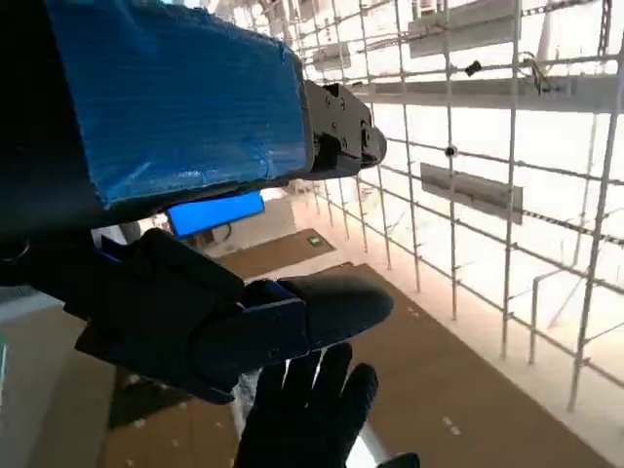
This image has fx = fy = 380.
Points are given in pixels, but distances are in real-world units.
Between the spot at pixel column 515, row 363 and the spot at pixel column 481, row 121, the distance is 1.6 meters.
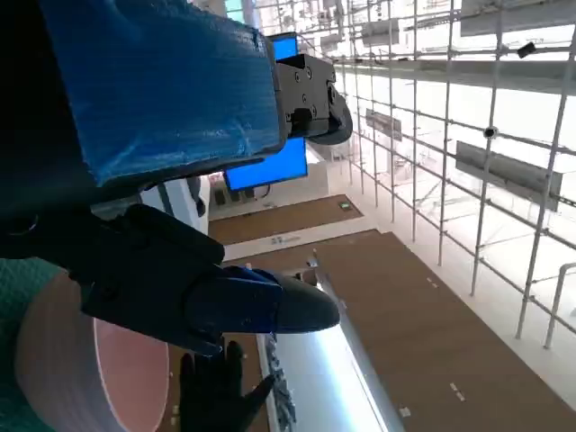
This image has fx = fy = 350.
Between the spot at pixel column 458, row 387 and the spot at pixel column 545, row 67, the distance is 2.0 meters.
